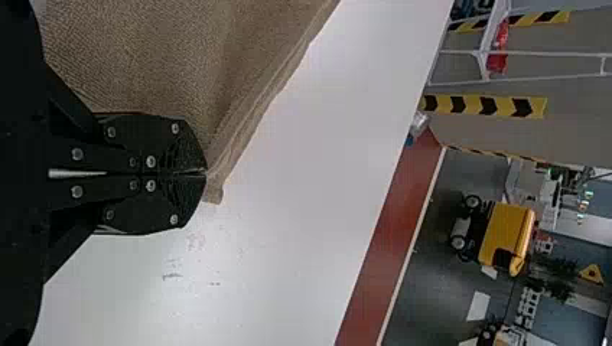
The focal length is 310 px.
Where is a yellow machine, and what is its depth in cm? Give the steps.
Position in the image: (491, 232)
Endpoints: (482, 263), (502, 204)
Span in the image = √((502 − 482)² + (263 − 204)²) = 62 px
Physical span ≈ 71.0 cm
Depth = focal length × physical span ÷ span in the image = 310 × 71.0 ÷ 62 = 355.0 cm
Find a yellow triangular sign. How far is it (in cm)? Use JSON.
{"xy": [589, 273], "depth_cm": 297.5}
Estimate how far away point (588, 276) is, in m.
2.96
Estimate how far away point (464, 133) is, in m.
2.44
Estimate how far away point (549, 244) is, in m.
10.85
